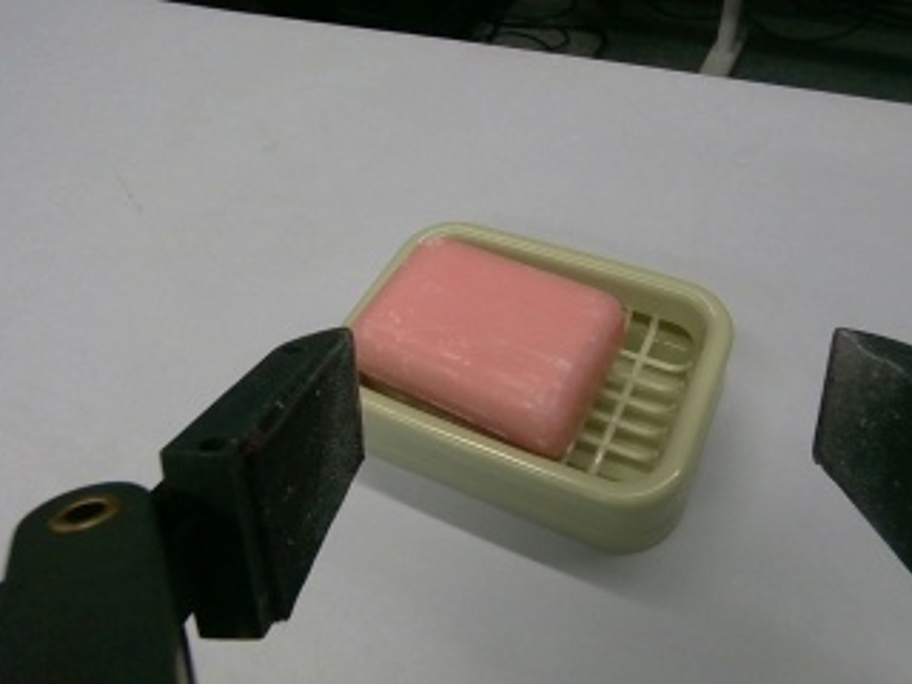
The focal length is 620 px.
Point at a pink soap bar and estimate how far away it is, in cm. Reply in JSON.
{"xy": [485, 334], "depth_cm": 18.6}
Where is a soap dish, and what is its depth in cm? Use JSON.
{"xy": [602, 494], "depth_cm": 16.7}
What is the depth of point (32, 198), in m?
0.316
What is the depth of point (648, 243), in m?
0.265
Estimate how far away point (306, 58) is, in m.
0.379
